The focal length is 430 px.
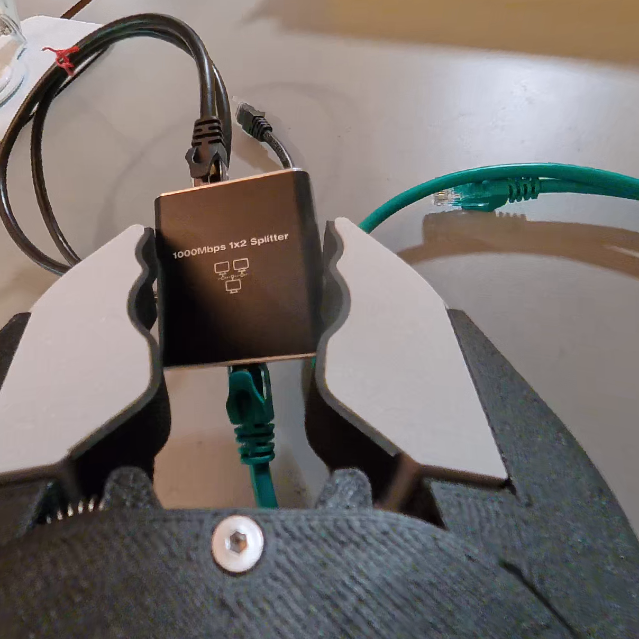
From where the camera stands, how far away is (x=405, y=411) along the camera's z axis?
7.7 cm

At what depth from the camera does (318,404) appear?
7.8 cm

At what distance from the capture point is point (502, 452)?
74 millimetres

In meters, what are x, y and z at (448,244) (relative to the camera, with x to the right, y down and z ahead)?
(0.053, -0.035, 0.195)

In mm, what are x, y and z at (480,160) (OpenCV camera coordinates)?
(74, -79, 211)

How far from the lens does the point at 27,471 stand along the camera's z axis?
0.194 ft

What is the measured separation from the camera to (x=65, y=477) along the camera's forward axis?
0.197ft

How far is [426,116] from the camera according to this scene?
0.747ft

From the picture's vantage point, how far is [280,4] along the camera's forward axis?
299 millimetres

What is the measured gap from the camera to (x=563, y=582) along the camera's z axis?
62 millimetres

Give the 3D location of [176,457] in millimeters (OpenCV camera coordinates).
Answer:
(-59, 53, 172)

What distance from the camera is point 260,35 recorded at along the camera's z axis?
0.286 m
